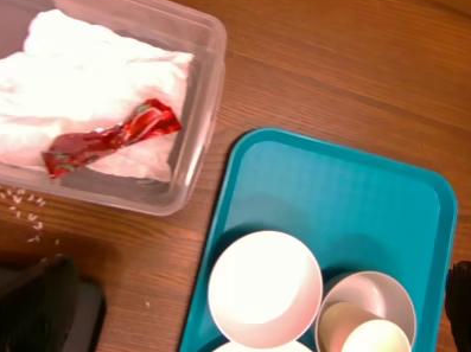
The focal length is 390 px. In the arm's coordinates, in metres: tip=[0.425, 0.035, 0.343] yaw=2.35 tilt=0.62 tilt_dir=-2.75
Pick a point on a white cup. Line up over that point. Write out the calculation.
White cup: at (265, 282)
Spot straight below the gripper: (183, 202)
Offset right in the picture ≈ 0.089 m
Offset up in the picture ≈ -0.086 m
Picture right, in the arm's axes = (cos(yaw), sin(yaw)) = (cos(2.35), sin(2.35)) = (-0.703, 0.711)
Picture up, in the arm's axes = (-sin(yaw), cos(yaw)) = (-0.711, -0.703)
Move = offset right × picture right + offset up × picture up = 0.089 × (-0.703, 0.711) + (-0.086) × (-0.711, -0.703) = (-0.001, 0.124) m
Target = tip + move = (0.425, 0.035) + (-0.001, 0.124) = (0.424, 0.159) m
Length of the move = √((-0.001)² + 0.124²) = 0.124 m
Lined up to begin with (within 0.02 m)? 0.124 ≥ 0.02, so no
